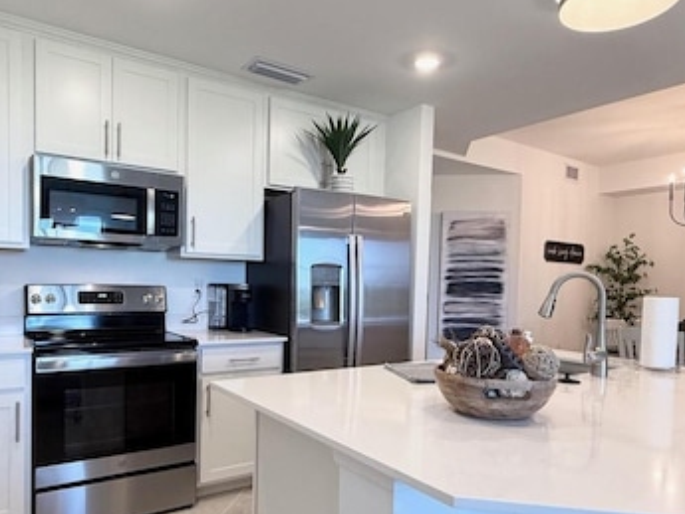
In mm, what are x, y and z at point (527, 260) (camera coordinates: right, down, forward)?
(1999, 76, 5770)

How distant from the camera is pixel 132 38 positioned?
279 cm

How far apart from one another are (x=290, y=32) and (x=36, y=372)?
1.99 meters

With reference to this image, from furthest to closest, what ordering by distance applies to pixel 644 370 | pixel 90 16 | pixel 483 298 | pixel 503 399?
pixel 483 298, pixel 90 16, pixel 644 370, pixel 503 399

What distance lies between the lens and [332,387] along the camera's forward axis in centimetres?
159

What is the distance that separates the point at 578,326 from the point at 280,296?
14.8 feet

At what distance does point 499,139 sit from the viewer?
5449 mm

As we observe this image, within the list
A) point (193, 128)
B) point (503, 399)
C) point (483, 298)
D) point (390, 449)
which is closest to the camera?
point (390, 449)

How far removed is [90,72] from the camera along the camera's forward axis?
2.81 m

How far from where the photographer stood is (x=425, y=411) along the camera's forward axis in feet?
4.38

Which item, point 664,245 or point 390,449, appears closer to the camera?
point 390,449

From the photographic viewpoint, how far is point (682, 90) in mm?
4006

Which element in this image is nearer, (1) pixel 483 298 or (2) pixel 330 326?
(2) pixel 330 326

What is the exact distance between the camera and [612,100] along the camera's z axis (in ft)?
11.2

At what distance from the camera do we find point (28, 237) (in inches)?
104

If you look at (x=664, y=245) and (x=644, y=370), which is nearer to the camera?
(x=644, y=370)

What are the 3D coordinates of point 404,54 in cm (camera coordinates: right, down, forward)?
(32, -104, 287)

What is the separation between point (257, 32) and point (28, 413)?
2.09m

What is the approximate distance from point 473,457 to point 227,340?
2.13m

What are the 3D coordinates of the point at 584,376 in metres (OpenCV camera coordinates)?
(0.88, 0.44, 1.90)

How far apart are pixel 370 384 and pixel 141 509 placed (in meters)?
1.66

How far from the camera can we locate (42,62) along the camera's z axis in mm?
2677

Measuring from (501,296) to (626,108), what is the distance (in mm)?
2081
